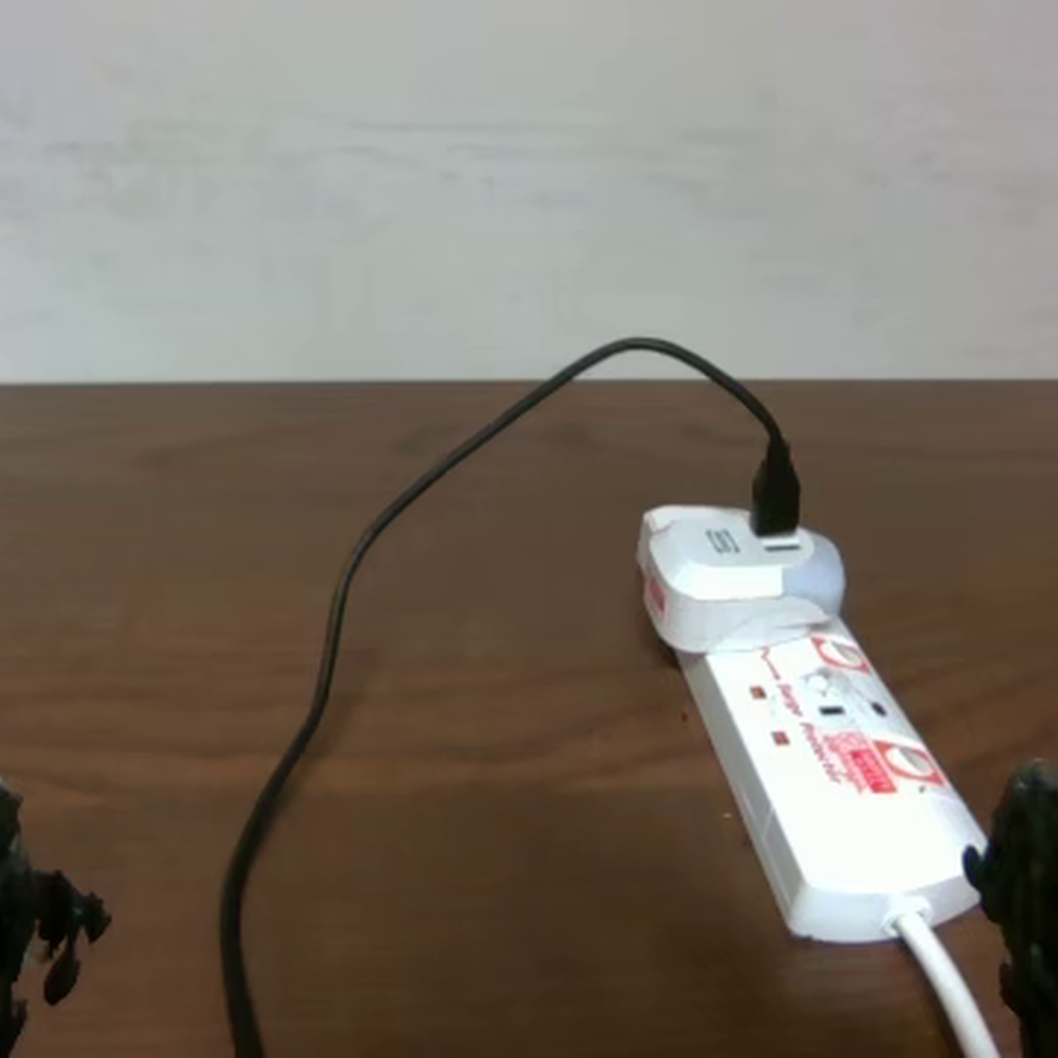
grip width for the white adapter at 862,827 (m) ... 0.07
the white adapter at 862,827 maximum length (m) ... 0.15
